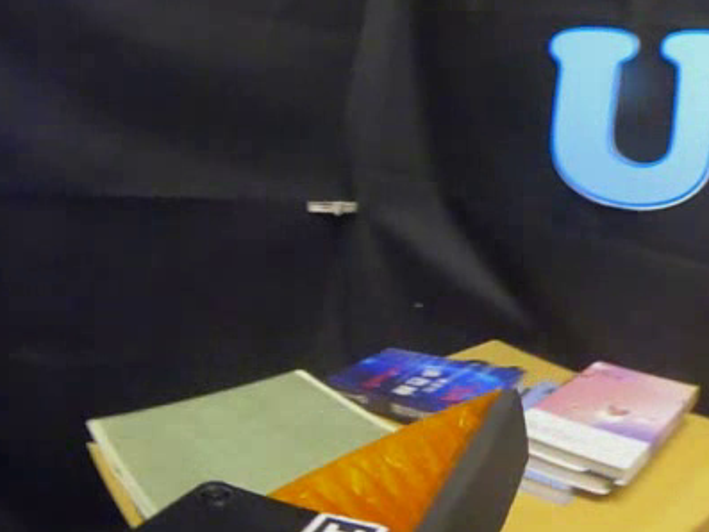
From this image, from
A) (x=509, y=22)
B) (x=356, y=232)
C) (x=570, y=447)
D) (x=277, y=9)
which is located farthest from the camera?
(x=356, y=232)

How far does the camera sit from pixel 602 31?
77.5 centimetres

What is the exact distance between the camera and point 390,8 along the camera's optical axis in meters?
1.174

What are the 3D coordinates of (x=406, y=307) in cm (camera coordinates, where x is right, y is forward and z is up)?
(11.3, 132.1, -10.4)

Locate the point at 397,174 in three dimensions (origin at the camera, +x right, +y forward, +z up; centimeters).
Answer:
(9.1, 124.8, 22.1)

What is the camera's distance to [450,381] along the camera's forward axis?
2.727 ft

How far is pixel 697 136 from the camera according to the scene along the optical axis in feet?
2.258

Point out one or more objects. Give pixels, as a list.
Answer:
- green folder (238, 440)

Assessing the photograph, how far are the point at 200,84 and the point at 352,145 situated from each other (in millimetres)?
375

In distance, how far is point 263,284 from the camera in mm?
1236

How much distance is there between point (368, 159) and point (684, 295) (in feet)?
2.422

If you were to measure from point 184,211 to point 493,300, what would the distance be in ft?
2.147

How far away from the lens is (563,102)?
2.855 ft

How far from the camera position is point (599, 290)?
2.976ft

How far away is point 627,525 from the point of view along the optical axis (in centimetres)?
55.6

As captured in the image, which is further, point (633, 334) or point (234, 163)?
point (234, 163)

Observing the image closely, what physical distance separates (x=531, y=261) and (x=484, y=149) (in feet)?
0.824

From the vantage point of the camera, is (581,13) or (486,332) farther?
(486,332)
